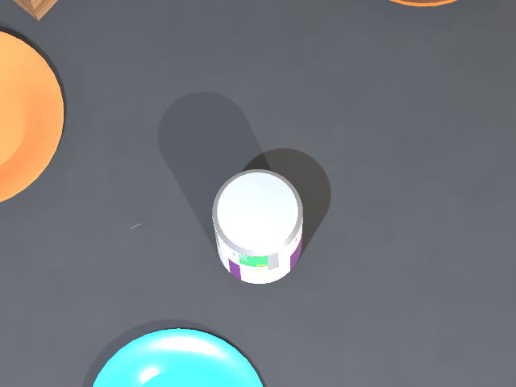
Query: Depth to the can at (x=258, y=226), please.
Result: 4.5 feet
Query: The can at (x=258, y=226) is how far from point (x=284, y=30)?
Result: 0.8 feet
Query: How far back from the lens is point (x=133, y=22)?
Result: 5.1 feet
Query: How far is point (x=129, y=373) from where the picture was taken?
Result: 4.7 feet
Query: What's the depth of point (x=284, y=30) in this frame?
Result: 5.0 feet
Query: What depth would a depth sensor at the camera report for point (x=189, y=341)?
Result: 4.8 feet
